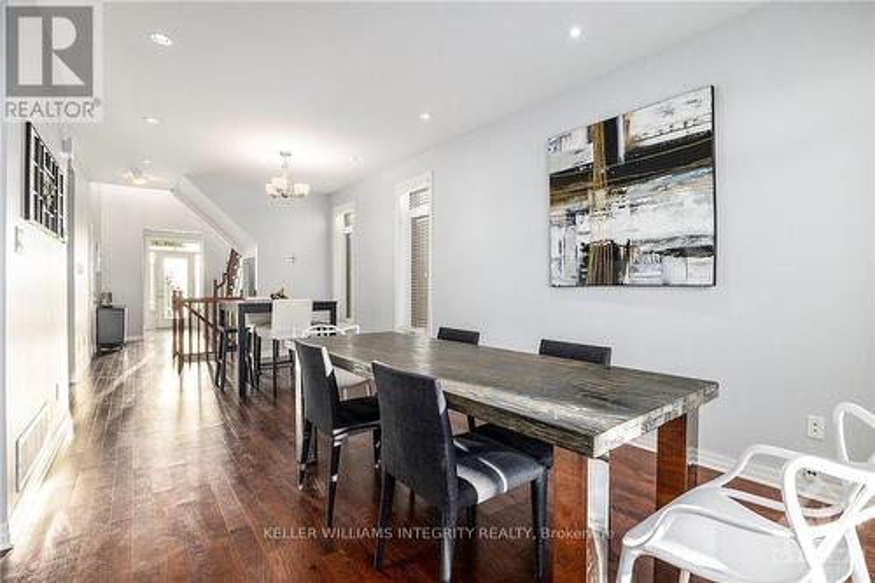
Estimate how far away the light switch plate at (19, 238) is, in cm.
213.1
